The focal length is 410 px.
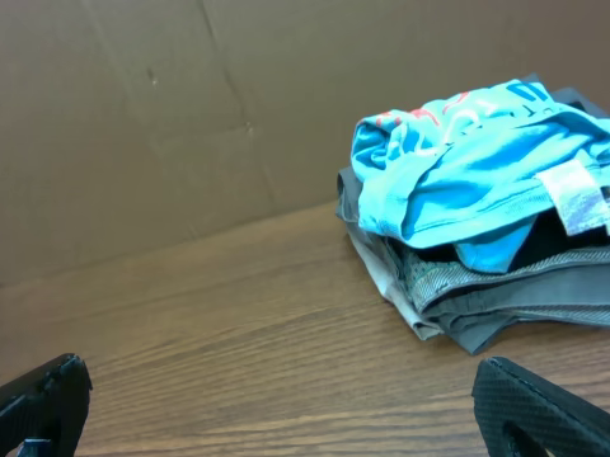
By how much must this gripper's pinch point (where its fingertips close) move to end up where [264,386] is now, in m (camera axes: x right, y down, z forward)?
(-0.028, 0.098, 0.248)

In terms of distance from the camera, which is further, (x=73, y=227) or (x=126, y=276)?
(x=73, y=227)

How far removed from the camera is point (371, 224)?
1.054 feet

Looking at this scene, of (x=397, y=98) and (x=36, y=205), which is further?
(x=36, y=205)

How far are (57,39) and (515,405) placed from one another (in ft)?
2.114

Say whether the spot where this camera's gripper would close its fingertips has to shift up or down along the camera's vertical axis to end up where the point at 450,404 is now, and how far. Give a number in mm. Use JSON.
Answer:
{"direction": "down", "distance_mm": 85}

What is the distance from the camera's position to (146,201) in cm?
63.9

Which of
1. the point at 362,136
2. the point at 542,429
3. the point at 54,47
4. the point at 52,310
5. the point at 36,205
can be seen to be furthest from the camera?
the point at 36,205

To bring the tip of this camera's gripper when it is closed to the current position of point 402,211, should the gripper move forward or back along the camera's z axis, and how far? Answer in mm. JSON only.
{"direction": "forward", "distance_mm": 202}

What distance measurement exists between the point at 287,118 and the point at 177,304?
0.295 metres

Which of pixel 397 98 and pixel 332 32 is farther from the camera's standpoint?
pixel 397 98

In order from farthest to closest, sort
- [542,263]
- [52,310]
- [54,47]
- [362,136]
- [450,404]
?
[52,310] → [54,47] → [362,136] → [542,263] → [450,404]

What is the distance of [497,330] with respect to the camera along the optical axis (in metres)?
0.321

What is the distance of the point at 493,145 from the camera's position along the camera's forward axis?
29.9cm

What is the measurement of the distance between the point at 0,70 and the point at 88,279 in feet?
1.071

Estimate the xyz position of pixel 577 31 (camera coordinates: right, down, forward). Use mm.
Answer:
(345, -251, 538)

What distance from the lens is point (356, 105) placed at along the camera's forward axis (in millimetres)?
578

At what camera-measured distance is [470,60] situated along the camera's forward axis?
0.553 m

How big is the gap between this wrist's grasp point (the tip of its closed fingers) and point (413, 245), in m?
0.218

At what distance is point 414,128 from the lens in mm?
368

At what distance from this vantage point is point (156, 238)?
670 millimetres

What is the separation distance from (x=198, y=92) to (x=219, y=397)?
1.332 ft

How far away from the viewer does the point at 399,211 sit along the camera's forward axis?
11.75 inches

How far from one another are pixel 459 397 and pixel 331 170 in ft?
1.302

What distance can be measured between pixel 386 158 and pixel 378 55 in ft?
0.844

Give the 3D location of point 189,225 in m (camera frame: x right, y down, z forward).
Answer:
(-0.187, -0.005, 0.660)

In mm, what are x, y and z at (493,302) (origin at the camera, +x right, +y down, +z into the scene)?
(141, 56, 316)
